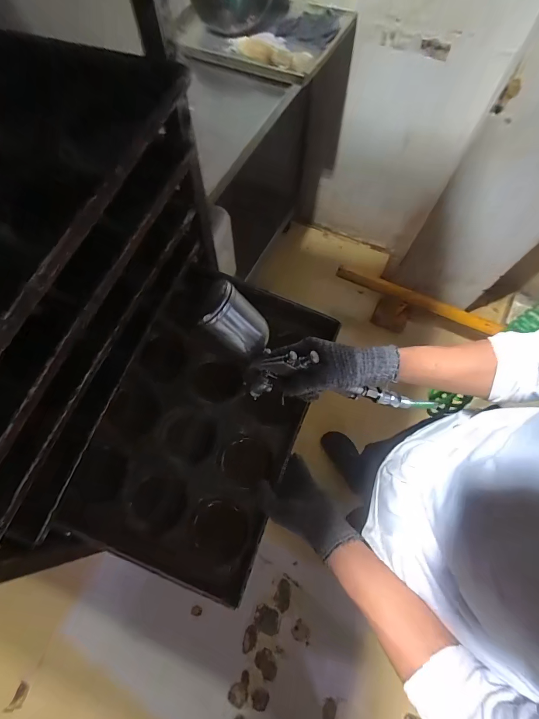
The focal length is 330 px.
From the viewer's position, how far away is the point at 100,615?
3.951ft

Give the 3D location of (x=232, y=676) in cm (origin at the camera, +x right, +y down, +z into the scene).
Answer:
(-14.1, 116.5, 116.7)

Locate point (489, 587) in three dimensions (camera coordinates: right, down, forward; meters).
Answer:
(0.165, 0.174, 0.257)

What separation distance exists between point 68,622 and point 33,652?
0.449ft

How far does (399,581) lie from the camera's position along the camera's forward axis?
42.1 centimetres

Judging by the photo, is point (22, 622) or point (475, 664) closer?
point (475, 664)

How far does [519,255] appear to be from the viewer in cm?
125.6

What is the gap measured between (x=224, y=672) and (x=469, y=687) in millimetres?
1249

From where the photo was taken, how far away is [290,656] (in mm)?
1172

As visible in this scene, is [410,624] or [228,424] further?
[228,424]

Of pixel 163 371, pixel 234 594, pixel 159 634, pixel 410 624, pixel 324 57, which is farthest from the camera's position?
pixel 159 634

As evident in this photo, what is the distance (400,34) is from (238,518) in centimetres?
143.9

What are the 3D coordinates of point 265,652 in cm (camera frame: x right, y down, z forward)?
(-2.1, 105.6, 115.6)

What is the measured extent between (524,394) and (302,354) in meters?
0.273

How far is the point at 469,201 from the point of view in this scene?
3.736 ft

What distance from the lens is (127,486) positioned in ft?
1.723

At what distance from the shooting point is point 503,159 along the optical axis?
1011mm

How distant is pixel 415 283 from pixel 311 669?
60.84 inches

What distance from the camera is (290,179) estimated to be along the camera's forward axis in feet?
6.780

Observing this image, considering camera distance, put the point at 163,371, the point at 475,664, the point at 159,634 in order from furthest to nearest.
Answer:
the point at 159,634 > the point at 163,371 > the point at 475,664

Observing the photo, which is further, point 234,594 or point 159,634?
point 159,634

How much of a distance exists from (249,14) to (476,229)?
1.036 m

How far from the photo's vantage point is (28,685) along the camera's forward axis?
3.576 ft
